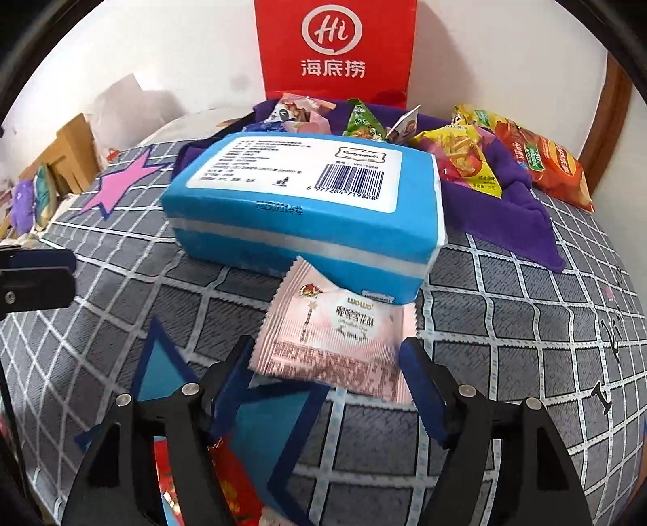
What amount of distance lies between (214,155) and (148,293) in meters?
0.10

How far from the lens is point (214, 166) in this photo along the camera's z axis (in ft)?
0.41

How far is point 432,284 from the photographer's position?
0.484 feet

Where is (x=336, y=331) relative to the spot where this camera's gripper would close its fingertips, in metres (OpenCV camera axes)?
(0.002, -0.011, -0.018)

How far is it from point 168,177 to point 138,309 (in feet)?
0.60

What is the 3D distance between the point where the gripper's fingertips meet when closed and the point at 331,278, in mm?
35

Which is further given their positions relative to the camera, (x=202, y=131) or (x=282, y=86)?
(x=202, y=131)

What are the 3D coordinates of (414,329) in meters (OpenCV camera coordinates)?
(0.045, 0.028, 0.125)

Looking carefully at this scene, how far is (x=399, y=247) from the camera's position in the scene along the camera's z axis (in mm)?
101

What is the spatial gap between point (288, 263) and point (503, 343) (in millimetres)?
135

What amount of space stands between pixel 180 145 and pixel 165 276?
0.27 metres

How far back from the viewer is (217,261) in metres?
0.15

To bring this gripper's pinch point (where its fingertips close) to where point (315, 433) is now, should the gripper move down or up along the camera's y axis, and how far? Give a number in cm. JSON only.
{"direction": "down", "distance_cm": 3.4}

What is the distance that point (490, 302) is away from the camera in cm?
13.7

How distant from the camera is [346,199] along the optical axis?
10.3 cm

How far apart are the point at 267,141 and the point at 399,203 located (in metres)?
0.10

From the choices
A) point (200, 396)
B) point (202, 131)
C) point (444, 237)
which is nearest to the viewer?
point (200, 396)

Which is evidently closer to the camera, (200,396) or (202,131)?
(200,396)

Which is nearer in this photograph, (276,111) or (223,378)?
(223,378)

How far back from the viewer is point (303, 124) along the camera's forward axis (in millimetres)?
188

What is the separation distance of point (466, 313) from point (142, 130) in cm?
67.2

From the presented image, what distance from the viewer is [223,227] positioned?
4.82 inches

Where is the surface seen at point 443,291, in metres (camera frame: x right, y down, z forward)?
(0.071, 0.010, 0.143)

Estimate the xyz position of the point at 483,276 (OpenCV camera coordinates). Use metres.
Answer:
(0.108, 0.000, 0.152)

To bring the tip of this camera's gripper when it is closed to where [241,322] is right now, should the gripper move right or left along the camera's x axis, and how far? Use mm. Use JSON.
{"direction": "left", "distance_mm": 49}

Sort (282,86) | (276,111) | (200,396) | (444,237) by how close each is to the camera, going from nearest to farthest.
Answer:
(200,396) < (444,237) < (276,111) < (282,86)

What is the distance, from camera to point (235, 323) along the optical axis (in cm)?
12.8
